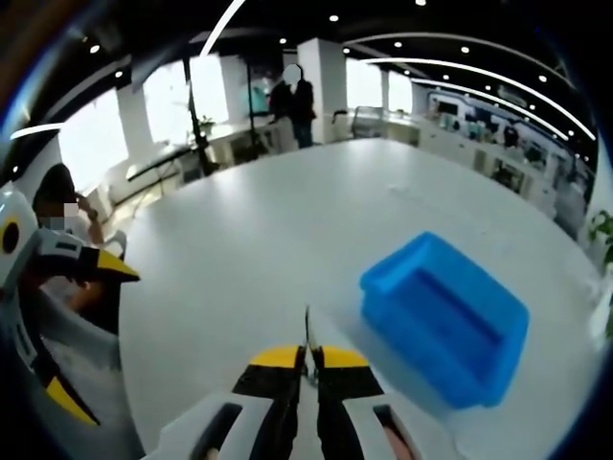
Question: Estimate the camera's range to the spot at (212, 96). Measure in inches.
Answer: 101.2

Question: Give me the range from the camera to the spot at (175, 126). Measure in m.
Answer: 2.514

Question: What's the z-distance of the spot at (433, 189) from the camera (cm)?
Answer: 44.2

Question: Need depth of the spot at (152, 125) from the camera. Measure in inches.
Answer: 89.2

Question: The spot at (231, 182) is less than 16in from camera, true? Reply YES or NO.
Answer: NO.

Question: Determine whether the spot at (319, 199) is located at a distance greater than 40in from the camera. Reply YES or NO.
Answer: NO.

